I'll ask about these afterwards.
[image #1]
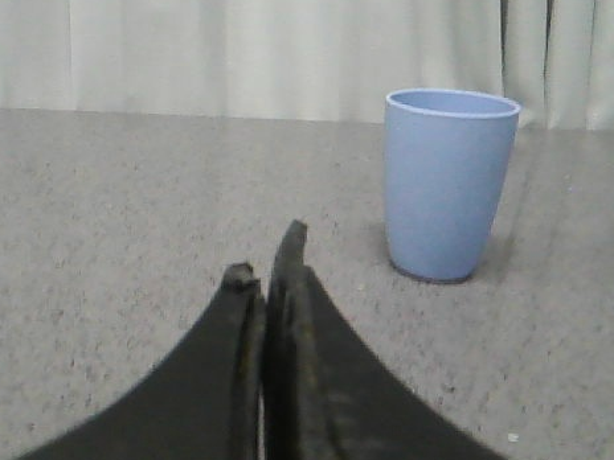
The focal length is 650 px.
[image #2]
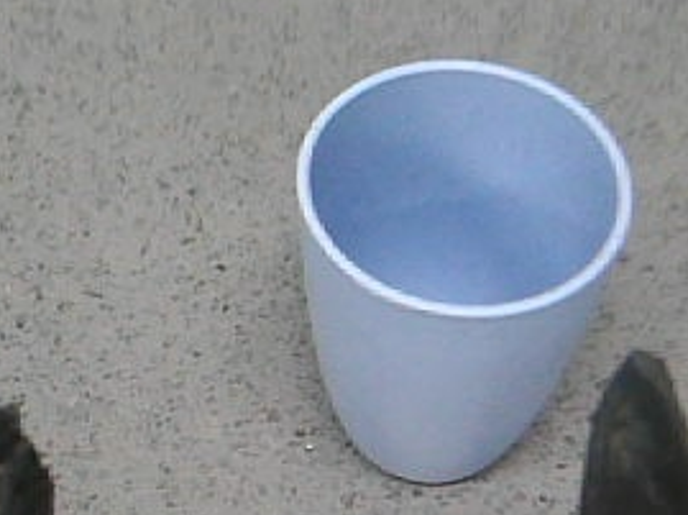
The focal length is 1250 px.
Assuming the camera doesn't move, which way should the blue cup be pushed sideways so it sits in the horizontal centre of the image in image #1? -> left
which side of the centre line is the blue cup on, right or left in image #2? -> right
